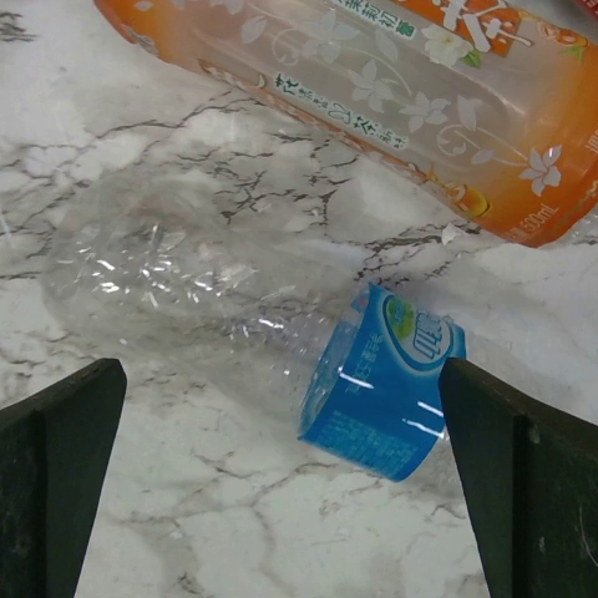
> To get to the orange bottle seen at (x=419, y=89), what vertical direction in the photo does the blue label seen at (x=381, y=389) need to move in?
Up.
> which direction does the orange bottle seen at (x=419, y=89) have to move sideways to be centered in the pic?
Left.
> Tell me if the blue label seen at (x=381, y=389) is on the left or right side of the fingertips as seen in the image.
Right.
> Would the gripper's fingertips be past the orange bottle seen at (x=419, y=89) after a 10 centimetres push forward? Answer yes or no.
Yes.
